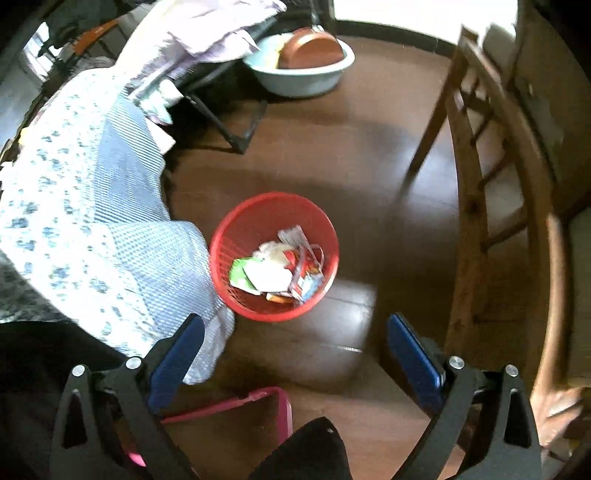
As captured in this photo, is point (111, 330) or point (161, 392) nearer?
point (161, 392)

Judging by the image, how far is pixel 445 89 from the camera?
0.285 m

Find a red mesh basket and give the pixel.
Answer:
(236, 228)

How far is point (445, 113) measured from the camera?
1.102 feet

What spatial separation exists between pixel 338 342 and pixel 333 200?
13.50 inches

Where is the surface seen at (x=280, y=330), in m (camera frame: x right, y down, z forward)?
(-0.038, 0.178, 0.494)

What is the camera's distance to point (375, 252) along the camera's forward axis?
0.513m

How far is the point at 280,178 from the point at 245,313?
40.5 centimetres

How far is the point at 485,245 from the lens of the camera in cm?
18.4

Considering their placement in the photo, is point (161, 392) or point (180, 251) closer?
point (161, 392)

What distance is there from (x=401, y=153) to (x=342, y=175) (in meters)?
0.204

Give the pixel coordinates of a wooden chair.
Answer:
(491,192)

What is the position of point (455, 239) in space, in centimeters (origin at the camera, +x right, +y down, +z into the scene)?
(41.3, -3.3, 49.0)

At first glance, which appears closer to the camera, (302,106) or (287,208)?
(287,208)

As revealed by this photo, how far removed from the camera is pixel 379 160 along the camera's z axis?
0.580m

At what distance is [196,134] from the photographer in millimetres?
716

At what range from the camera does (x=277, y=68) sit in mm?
568

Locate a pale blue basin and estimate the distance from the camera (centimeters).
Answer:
[299, 74], 53.2 centimeters

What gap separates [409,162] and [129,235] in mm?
679

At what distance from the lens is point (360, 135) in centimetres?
61.2
